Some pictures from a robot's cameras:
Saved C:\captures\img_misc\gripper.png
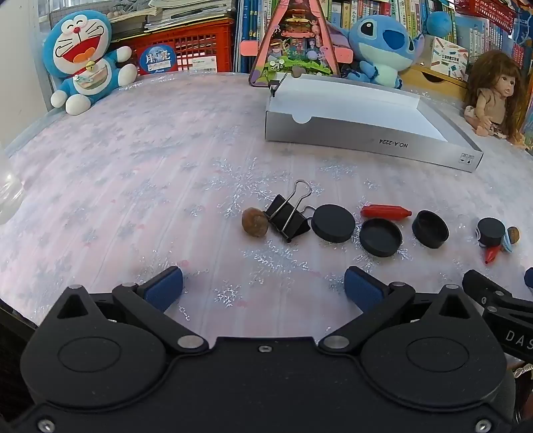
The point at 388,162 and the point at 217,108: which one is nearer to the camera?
The point at 388,162
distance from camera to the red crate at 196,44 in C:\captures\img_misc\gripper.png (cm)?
46.8 cm
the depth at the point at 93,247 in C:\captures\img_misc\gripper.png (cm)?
16.1 cm
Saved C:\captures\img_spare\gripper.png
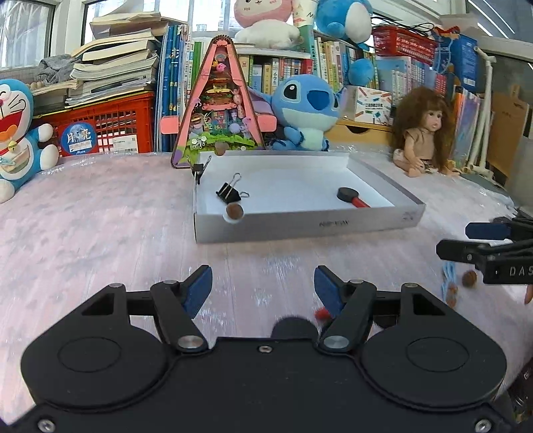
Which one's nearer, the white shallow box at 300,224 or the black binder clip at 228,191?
The white shallow box
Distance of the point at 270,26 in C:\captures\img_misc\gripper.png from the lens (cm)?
36.7 cm
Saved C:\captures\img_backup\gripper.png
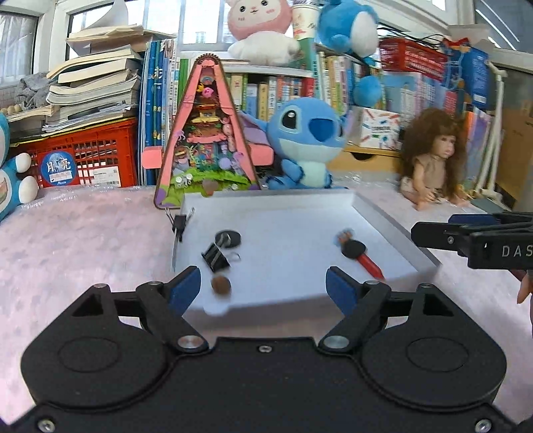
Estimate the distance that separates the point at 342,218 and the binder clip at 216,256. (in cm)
22.5 cm
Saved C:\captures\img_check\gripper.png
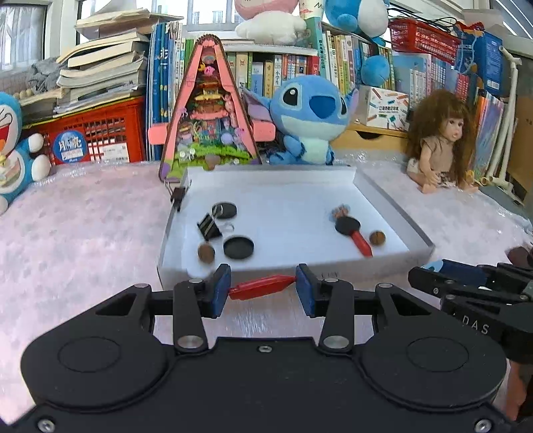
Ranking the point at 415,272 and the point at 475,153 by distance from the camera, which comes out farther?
The point at 475,153
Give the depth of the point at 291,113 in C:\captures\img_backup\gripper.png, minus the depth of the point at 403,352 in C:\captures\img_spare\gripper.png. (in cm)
34.3 cm
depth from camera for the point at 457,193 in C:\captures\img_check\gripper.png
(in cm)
45.9 cm
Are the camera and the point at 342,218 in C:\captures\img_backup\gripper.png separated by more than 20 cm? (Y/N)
Y
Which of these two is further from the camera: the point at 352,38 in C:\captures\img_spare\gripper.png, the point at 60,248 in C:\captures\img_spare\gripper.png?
The point at 352,38 in C:\captures\img_spare\gripper.png
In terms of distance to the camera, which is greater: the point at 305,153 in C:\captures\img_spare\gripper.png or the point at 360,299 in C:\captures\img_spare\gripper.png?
The point at 305,153 in C:\captures\img_spare\gripper.png
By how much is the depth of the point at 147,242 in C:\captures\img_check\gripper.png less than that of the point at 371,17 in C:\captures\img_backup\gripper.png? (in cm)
19.5 cm
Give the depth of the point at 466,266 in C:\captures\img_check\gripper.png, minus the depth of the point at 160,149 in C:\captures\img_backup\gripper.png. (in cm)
-22.3 cm
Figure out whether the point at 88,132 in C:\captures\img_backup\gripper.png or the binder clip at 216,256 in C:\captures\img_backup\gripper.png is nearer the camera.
The binder clip at 216,256 in C:\captures\img_backup\gripper.png
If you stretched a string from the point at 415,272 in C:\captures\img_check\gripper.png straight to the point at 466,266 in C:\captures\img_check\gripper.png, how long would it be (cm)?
6.2 cm
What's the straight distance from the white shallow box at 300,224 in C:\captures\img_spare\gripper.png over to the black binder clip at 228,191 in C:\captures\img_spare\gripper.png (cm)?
11.6 cm
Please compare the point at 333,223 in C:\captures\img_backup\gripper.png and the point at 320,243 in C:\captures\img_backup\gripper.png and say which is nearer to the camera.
The point at 320,243 in C:\captures\img_backup\gripper.png
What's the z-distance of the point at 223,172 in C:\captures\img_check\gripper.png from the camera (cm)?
39.7 cm
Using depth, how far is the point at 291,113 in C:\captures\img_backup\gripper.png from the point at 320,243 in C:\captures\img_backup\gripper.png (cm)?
21.8 cm
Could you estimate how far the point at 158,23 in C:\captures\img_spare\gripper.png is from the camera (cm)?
40.8 cm
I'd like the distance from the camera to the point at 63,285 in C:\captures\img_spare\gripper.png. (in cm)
16.6 cm
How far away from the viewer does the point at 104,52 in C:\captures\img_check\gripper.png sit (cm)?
32.6 cm
